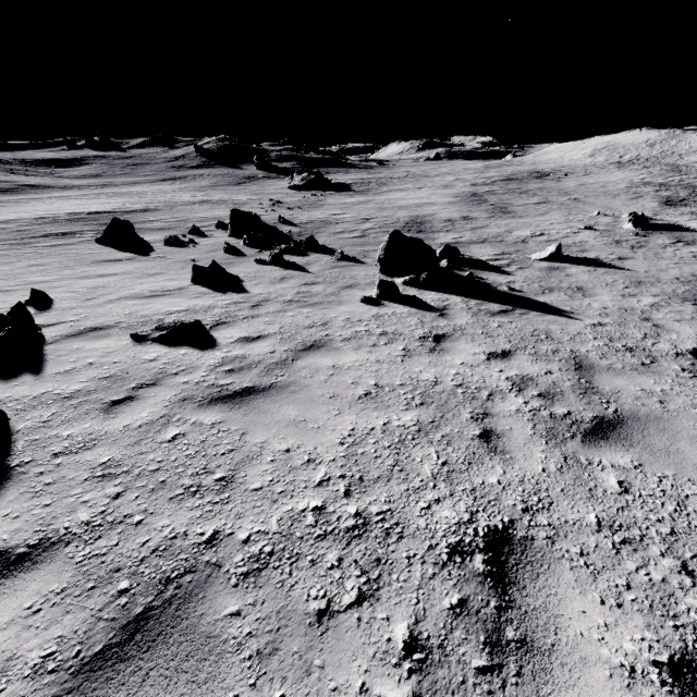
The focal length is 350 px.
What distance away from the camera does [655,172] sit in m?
43.8

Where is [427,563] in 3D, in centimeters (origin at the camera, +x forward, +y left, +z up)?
(232, -52, -143)

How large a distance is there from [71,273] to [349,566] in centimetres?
1285

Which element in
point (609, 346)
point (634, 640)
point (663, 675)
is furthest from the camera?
point (609, 346)

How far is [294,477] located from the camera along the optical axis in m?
3.00

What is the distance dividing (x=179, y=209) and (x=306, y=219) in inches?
479

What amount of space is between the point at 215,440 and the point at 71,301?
731 centimetres

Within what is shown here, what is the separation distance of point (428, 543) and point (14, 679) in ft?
7.68

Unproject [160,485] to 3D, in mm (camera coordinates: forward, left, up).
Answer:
(2891, 1558, -1134)

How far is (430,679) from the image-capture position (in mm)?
1757

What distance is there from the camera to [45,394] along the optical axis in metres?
4.19

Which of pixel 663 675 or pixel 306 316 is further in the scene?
pixel 306 316

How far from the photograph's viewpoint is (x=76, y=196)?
37594 mm

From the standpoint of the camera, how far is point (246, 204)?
1211 inches

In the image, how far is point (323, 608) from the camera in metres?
2.05

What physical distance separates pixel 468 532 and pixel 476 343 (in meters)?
3.93

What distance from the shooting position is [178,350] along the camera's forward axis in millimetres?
5516

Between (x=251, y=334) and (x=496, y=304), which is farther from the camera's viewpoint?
(x=496, y=304)

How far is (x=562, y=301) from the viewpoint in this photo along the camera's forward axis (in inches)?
329

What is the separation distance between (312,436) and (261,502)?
0.91 metres

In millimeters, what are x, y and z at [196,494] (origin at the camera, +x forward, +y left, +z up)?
(2805, 1223, -1179)

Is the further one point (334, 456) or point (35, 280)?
point (35, 280)

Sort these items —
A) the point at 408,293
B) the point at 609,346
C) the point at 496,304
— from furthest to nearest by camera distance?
the point at 408,293, the point at 496,304, the point at 609,346
